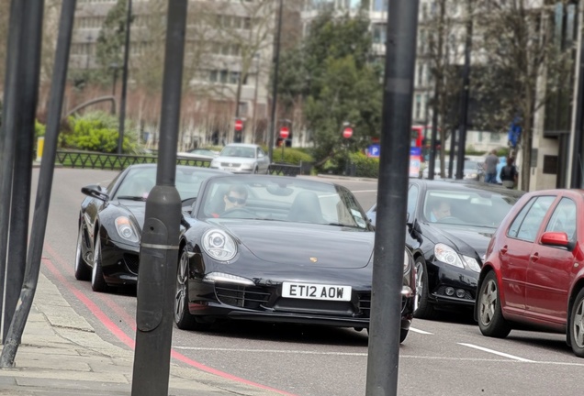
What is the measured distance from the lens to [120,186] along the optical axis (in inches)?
614

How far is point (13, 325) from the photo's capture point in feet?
25.5

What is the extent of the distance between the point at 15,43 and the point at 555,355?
5.58m

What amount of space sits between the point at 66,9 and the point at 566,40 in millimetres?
42639

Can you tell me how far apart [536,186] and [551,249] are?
41068mm

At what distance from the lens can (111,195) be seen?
15.4 m

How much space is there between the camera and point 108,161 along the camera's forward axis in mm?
64375

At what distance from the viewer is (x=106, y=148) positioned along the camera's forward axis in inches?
2837

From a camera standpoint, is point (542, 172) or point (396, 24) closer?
point (396, 24)

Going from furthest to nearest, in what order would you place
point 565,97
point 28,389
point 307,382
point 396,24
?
1. point 565,97
2. point 307,382
3. point 28,389
4. point 396,24

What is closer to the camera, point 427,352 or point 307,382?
point 307,382

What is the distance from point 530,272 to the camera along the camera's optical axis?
12.1m

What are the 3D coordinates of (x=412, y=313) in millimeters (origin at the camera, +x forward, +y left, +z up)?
(11008, -954, -910)

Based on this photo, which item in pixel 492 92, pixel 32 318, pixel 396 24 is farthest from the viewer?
pixel 492 92

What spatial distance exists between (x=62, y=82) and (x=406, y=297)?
14.0ft

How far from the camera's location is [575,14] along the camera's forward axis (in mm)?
46125

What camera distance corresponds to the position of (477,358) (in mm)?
10695

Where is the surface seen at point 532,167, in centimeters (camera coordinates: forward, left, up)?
(5231, -901, 115)

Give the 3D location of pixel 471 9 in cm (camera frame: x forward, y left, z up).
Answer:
(4156, -535, 563)

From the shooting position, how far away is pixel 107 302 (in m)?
13.2

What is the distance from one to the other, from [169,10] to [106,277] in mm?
8072

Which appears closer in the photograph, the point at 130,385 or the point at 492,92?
the point at 130,385

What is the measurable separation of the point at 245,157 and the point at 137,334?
171ft
